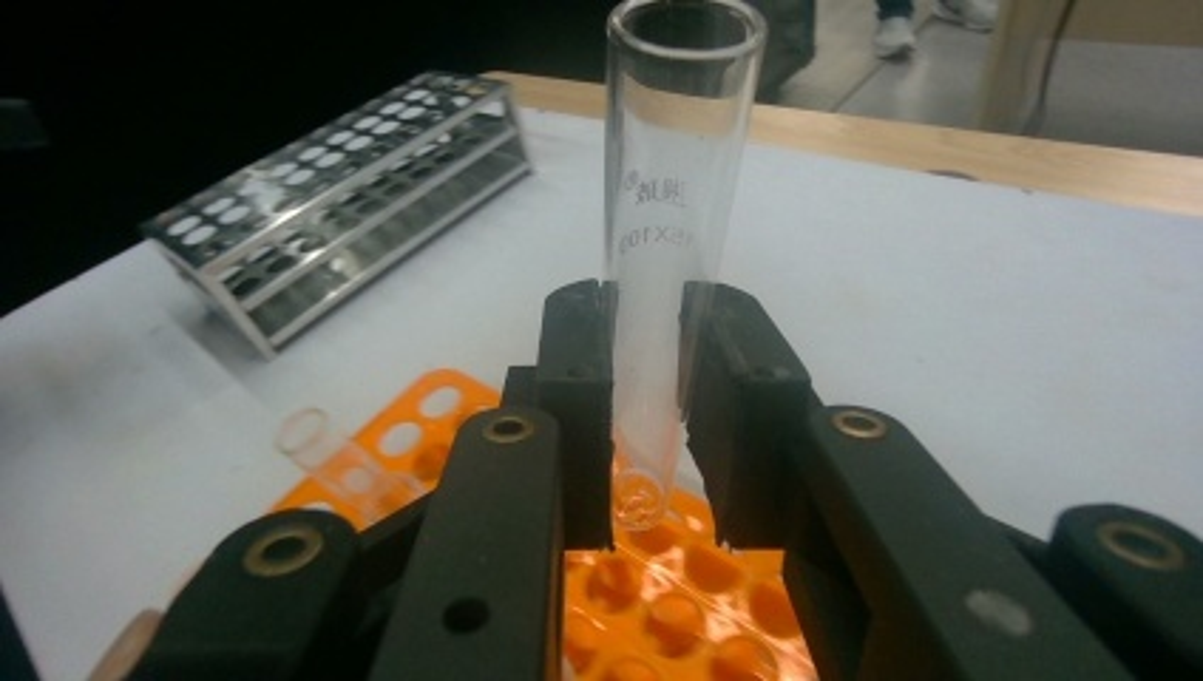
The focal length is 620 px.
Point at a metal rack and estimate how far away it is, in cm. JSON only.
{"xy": [302, 225], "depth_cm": 38.2}
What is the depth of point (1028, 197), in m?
0.360
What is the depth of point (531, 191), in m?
0.472
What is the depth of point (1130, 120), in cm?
157.6
